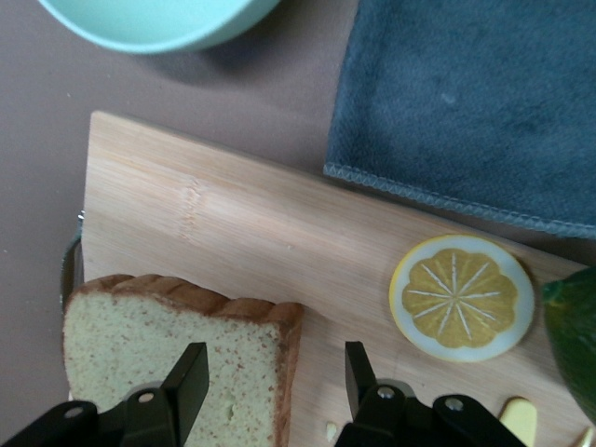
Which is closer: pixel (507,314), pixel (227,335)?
pixel (507,314)
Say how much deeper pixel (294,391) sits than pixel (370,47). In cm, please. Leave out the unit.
4.8
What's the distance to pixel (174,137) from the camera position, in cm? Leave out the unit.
18.1
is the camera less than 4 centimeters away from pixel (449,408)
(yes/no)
no
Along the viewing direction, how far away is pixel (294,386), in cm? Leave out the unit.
19.5
